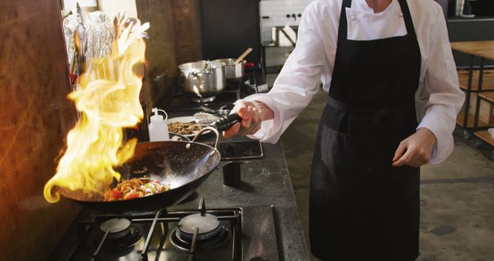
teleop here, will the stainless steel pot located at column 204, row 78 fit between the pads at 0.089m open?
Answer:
No
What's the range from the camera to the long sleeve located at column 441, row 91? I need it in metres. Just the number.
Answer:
2.05
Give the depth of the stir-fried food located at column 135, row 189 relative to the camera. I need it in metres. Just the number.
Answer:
1.66
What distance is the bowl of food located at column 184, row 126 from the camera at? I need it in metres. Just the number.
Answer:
2.59
